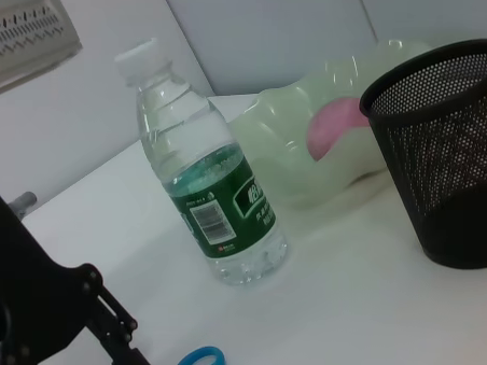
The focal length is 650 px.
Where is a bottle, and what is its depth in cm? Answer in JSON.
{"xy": [195, 155], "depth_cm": 42.1}
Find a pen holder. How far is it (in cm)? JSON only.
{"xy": [446, 114], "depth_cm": 32.5}
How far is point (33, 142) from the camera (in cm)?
89.6
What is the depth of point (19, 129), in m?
0.883
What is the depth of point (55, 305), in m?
0.357
